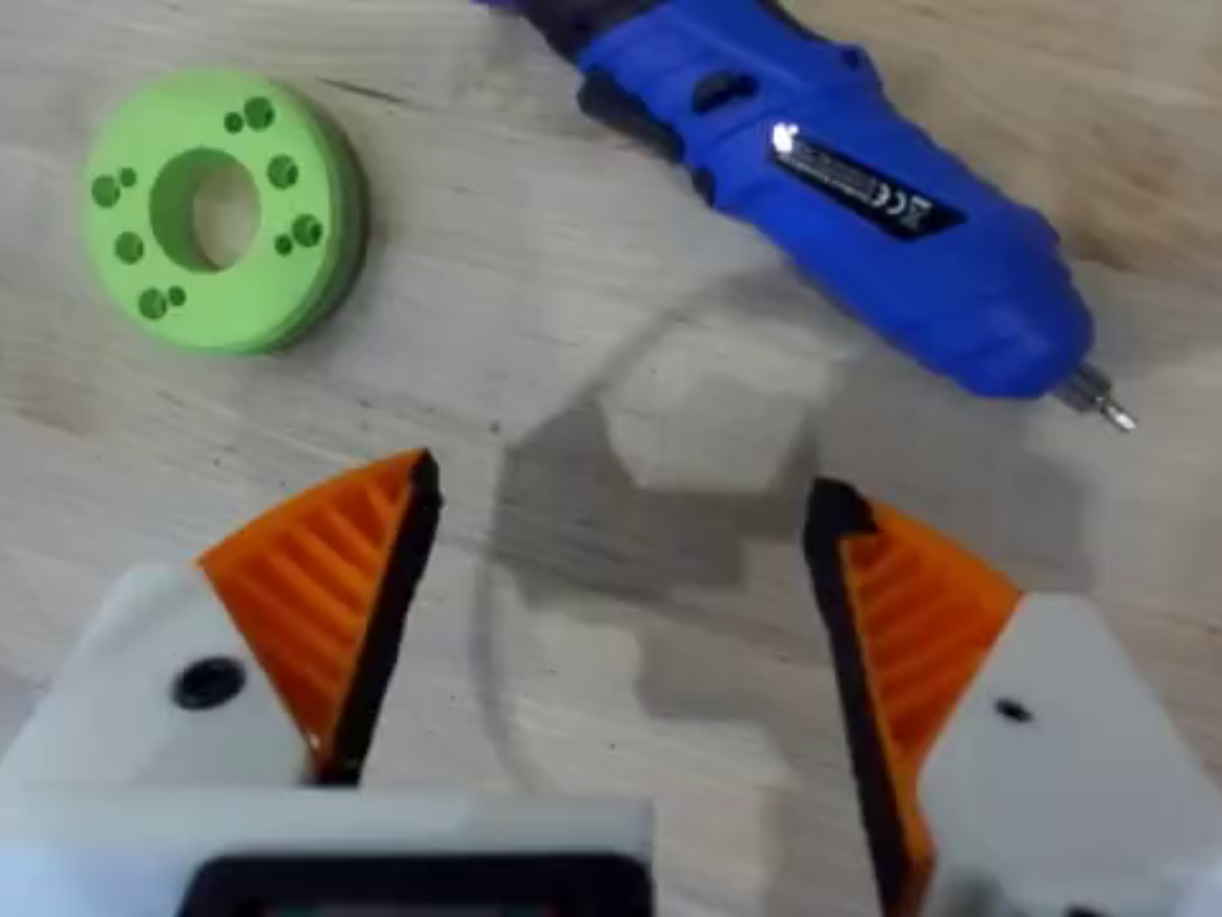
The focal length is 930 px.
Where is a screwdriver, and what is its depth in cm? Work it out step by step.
Pixel: (752, 100)
Edge pixels: (787, 250), (894, 111)
Span in pixels = sqrt((894 - 787)^2 + (250 - 111)^2) = 175 px
Actual span: about 4.4 cm
Depth = focal length * actual span / span in pixels = 930 * 4.4 / 175 = 23.4 cm
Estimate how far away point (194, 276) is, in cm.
29.1
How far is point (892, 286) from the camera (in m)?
0.23
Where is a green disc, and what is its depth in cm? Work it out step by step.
Pixel: (210, 118)
Edge pixels: (85, 211), (365, 211)
Span in pixels = 365 - 85 = 280 px
Actual span: about 9.0 cm
Depth = focal length * actual span / span in pixels = 930 * 9.0 / 280 = 29.9 cm
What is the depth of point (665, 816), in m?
0.30
